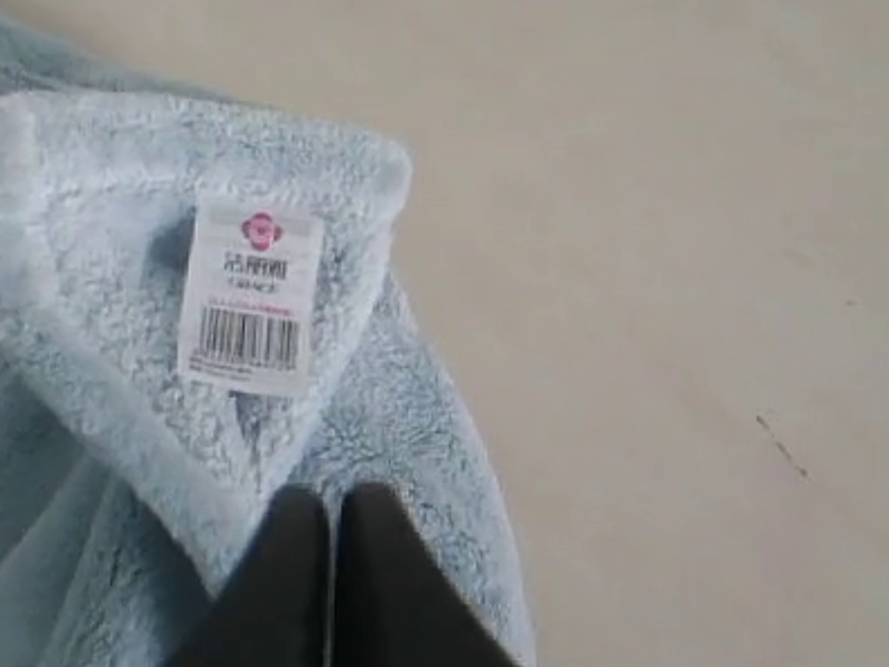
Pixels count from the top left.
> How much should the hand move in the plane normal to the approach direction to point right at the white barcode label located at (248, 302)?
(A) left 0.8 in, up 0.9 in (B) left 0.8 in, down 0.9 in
B
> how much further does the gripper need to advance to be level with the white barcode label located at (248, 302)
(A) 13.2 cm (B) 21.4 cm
A
